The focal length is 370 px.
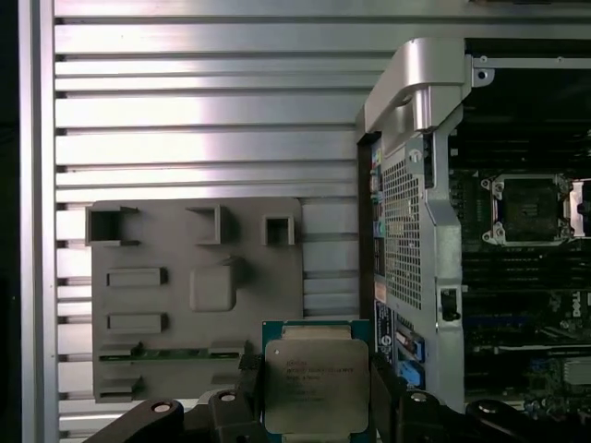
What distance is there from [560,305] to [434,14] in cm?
34.4

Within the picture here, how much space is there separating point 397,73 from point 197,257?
258mm

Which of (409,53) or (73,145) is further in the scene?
(73,145)

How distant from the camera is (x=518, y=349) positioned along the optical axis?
306mm

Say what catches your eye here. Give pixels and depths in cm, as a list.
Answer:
- tray [194, 294]: 24.4 cm
- socket [527, 208]: 38.0 cm
- chip [317, 388]: 14.8 cm

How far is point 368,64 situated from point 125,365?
0.413m

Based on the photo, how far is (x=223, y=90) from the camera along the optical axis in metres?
0.394

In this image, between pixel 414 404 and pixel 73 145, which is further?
pixel 73 145

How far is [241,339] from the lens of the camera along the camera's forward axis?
382 mm

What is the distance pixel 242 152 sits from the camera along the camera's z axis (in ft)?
1.290

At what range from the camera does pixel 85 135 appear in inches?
15.27

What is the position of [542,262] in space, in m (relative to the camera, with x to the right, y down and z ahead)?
(0.261, 0.039, 0.380)

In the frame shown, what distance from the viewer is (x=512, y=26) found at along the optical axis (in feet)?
1.339

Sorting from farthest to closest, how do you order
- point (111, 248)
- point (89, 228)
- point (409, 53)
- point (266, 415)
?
point (111, 248), point (89, 228), point (409, 53), point (266, 415)

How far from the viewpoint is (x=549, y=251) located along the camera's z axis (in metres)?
0.381

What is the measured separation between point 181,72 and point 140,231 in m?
0.176

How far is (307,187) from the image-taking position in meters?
0.395

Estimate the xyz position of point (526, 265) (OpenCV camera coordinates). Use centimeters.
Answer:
(24.4, 4.2, 38.0)
